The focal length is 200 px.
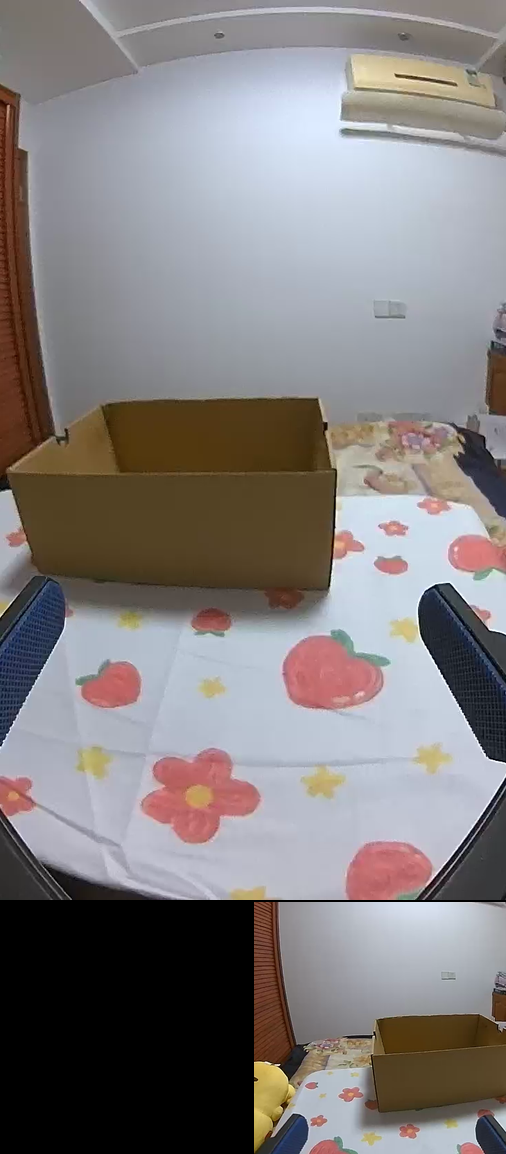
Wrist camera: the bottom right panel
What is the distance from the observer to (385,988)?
2203 mm

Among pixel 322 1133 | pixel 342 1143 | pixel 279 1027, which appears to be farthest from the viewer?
pixel 279 1027

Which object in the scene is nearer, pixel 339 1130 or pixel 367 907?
pixel 339 1130

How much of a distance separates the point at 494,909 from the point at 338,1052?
245.5cm

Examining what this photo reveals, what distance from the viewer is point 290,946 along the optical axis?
2027mm

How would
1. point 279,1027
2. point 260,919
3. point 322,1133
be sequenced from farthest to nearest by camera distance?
point 279,1027
point 260,919
point 322,1133

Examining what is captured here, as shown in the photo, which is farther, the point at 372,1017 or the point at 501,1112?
the point at 372,1017

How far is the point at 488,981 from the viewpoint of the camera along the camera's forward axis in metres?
2.171

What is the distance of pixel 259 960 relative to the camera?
93.7cm

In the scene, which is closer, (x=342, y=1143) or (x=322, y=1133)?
(x=342, y=1143)

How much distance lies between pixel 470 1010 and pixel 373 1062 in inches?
89.30

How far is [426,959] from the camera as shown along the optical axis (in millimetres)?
2114

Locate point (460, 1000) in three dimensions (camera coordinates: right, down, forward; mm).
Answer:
(942, -354, 2247)

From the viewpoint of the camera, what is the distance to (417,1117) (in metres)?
0.335

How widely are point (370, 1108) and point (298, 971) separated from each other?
213.7 cm

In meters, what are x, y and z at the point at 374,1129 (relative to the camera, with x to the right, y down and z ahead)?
(-0.012, 0.174, 0.317)

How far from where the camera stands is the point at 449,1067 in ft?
1.070

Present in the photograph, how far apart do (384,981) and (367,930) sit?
2.001ft

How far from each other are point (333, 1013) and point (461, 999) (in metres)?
1.502

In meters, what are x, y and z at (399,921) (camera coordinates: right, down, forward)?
(0.192, -1.176, 1.986)

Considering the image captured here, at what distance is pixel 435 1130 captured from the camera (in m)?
0.297

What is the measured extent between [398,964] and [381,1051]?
1.832m

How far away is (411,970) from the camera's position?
2.148m
